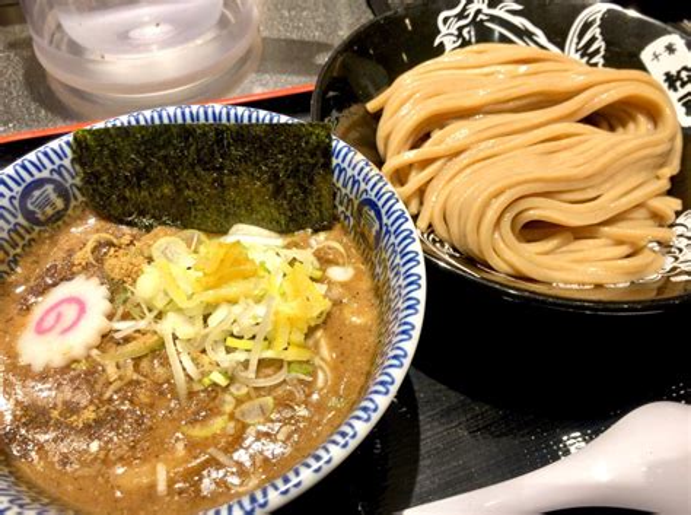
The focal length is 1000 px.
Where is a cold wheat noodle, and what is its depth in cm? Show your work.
Location: (534, 161)
Edge pixels: (368, 105), (680, 207)
Span in the image = sqrt((680 - 368)^2 + (207 - 105)^2) = 328 px
True span ≈ 14.6 cm
Depth = focal length * true span / span in the image = 1000 * 14.6 / 328 = 44.5 cm
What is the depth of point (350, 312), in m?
0.359
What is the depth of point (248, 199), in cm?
38.7
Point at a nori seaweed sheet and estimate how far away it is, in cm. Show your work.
Location: (210, 175)
Edge pixels: (76, 169), (330, 178)
Span in the image = sqrt((330 - 76)^2 + (178 - 169)^2) = 254 px
True span ≈ 9.6 cm
Depth = focal length * true span / span in the image = 1000 * 9.6 / 254 = 37.8 cm
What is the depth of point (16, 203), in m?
0.360
